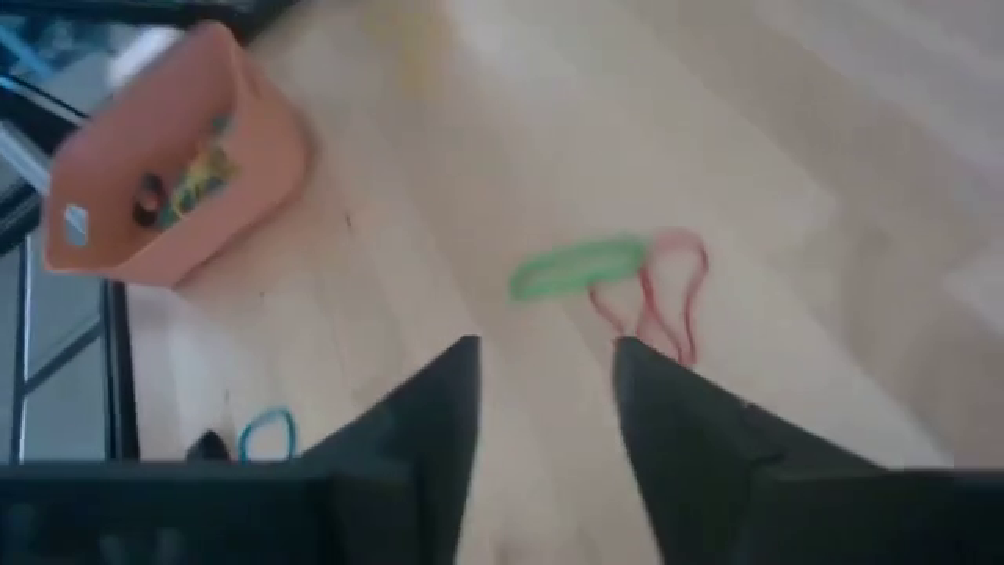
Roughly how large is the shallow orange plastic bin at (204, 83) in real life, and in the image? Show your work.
Real size ≈ 20.8 cm
Opposite edges: (55, 270), (274, 86)
Size in pixels = sqrt((274 - 55)^2 + (270 - 86)^2) = 286 px
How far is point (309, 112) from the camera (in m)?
0.440
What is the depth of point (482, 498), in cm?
26.4
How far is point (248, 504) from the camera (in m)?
0.034
